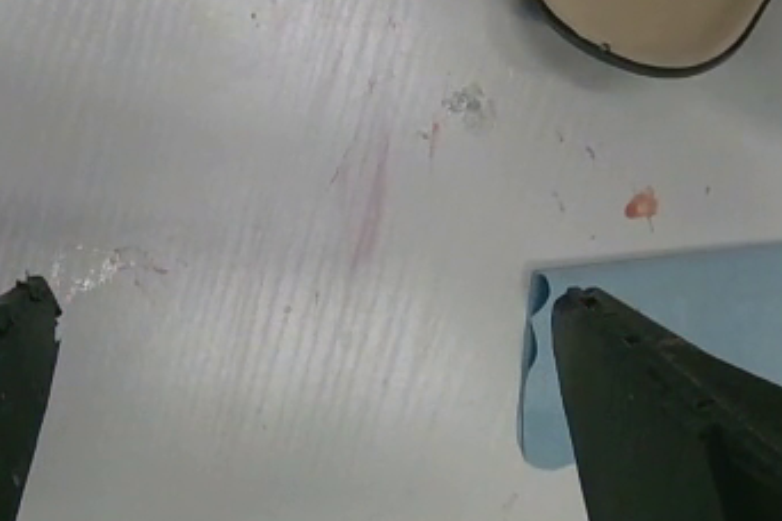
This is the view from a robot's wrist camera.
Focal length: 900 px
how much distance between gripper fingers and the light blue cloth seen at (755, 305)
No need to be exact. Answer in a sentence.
It's 222 millimetres.
